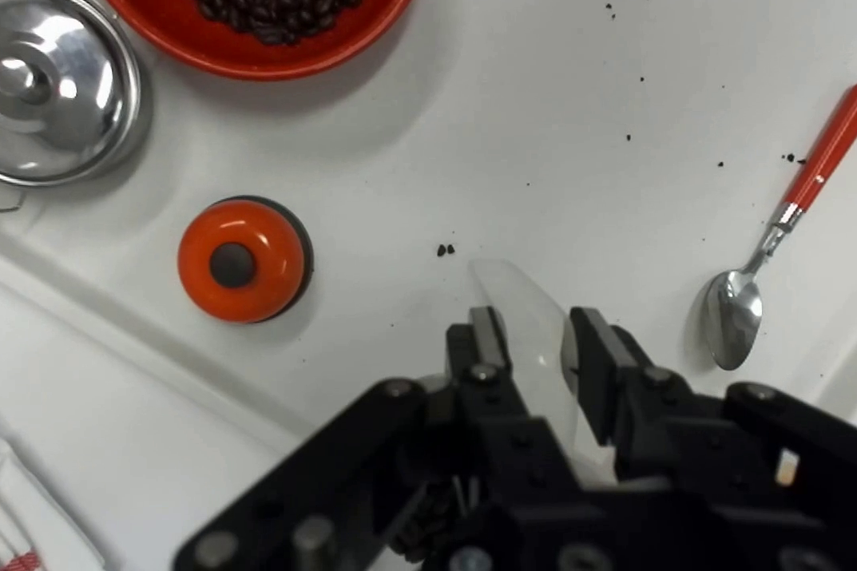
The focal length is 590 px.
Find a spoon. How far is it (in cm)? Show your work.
Position in the image: (734, 296)
Edge pixels: (711, 352), (846, 92)
Size in the image = sqrt((846 - 711)^2 + (352 - 92)^2) = 293 px
Real size ≈ 17.6 cm
Distance from the camera = focal length * real size / size in the image = 590 * 17.6 / 293 = 35.4 cm
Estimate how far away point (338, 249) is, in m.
0.339
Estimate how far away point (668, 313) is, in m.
0.357
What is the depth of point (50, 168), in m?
0.297
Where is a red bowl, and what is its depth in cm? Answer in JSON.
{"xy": [180, 26], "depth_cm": 30.3}
